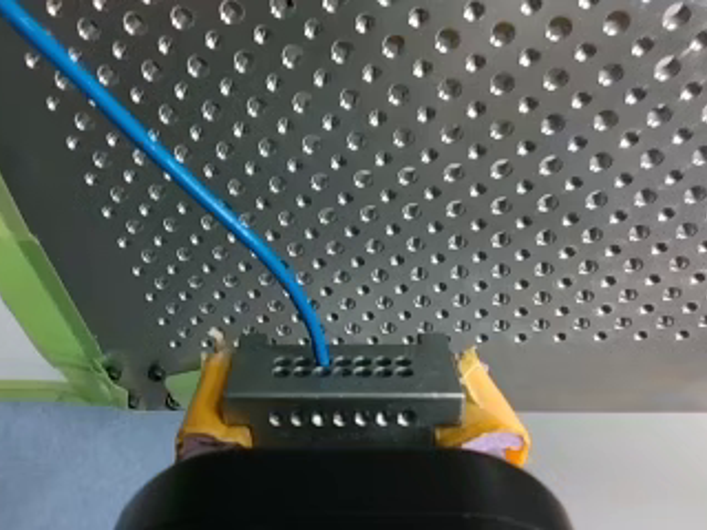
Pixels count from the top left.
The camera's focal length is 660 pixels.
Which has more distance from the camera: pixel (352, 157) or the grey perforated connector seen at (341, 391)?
pixel (352, 157)
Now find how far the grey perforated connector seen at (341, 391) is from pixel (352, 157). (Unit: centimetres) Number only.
19.3
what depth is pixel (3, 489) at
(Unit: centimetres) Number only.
52.7
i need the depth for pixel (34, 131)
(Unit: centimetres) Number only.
30.0
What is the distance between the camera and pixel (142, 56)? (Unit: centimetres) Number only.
27.0
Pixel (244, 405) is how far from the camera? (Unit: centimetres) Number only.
11.2
